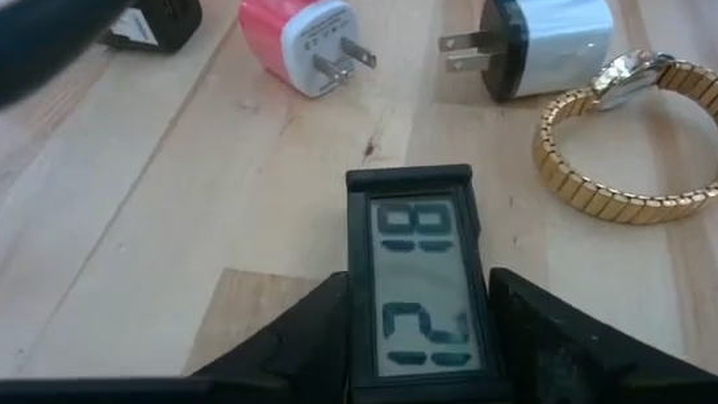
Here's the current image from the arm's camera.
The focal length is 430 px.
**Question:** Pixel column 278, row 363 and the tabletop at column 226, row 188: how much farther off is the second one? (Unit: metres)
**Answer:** about 0.079 metres

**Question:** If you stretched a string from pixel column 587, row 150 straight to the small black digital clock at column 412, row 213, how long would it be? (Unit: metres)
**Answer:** about 0.064 metres

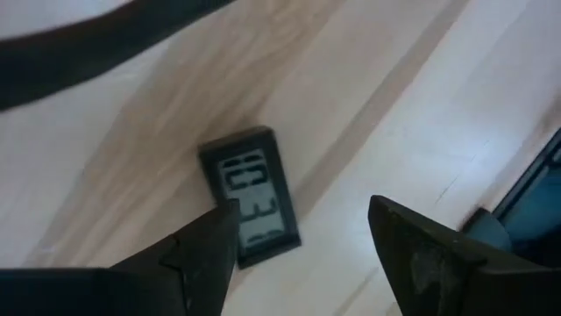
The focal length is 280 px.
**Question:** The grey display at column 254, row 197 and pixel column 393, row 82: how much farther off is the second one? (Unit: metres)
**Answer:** about 0.025 metres

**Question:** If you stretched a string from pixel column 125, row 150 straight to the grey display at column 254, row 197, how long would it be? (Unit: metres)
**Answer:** about 0.060 metres

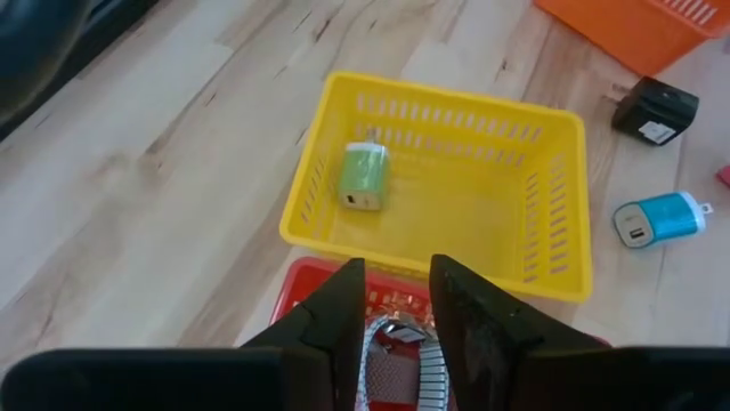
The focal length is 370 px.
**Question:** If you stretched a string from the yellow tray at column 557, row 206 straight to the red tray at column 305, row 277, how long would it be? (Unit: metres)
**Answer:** about 0.146 metres

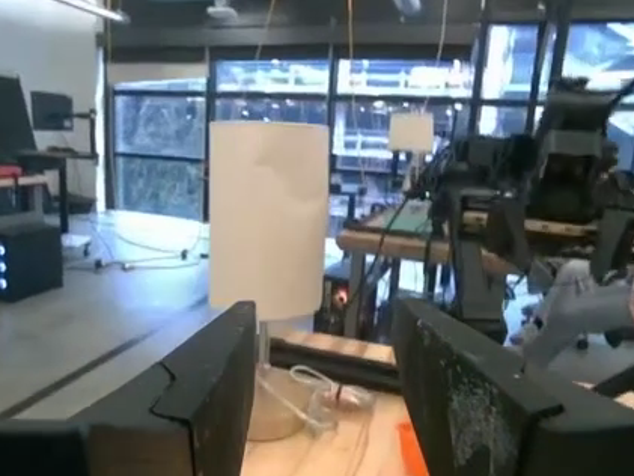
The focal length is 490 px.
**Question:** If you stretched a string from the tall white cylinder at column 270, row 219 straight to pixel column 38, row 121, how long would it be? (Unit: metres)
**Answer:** about 4.821 metres

